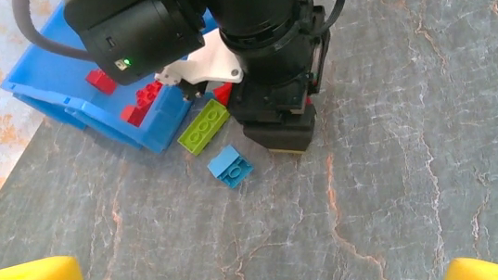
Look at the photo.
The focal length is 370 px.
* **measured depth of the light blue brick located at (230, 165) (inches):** 14.0
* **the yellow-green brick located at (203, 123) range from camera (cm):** 41.7
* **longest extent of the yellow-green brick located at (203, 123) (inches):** 2.6
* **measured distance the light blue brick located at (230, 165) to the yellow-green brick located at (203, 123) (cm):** 8.3
